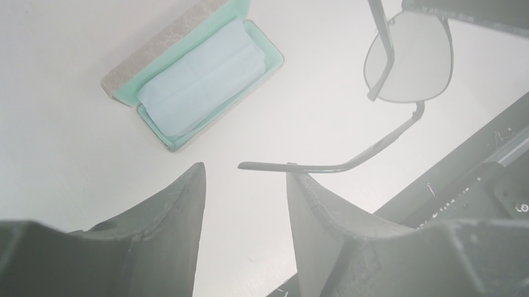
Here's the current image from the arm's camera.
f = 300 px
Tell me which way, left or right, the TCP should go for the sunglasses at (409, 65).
Right
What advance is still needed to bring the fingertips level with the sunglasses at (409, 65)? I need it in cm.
About 6.9 cm
